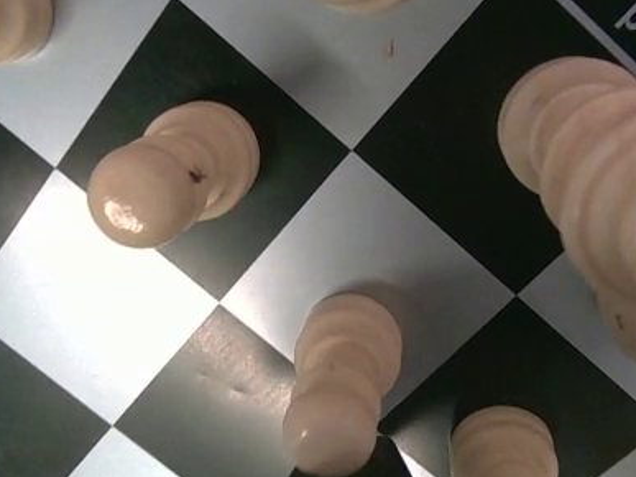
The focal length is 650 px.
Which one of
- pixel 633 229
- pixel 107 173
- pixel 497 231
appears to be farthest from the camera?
pixel 497 231

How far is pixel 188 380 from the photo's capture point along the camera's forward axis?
105 millimetres

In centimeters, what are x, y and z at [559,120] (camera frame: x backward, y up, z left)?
(-6.5, 1.2, -2.5)

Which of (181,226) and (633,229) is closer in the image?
(633,229)

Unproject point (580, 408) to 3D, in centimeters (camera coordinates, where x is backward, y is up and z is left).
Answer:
(-9.5, -2.6, -4.0)

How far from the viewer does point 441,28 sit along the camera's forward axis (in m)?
0.082

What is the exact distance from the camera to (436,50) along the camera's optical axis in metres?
0.083

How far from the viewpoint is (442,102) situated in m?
0.085

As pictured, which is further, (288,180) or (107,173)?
(288,180)

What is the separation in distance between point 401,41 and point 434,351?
4.5 centimetres

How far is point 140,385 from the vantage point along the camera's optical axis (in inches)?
4.21

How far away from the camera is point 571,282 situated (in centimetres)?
9.0

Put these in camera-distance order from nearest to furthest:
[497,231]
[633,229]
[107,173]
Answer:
1. [633,229]
2. [107,173]
3. [497,231]

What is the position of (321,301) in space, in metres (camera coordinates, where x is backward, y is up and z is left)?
(-0.096, -0.009, -0.001)

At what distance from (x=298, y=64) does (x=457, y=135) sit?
0.077 feet

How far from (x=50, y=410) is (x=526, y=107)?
91 mm

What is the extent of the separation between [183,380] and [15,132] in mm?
46

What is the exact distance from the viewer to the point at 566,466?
9.9cm

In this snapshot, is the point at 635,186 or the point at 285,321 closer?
the point at 635,186

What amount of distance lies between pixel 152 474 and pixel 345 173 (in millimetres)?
64

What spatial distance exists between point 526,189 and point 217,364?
54 millimetres

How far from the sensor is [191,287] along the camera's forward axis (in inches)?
3.93

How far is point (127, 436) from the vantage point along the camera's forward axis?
0.363ft
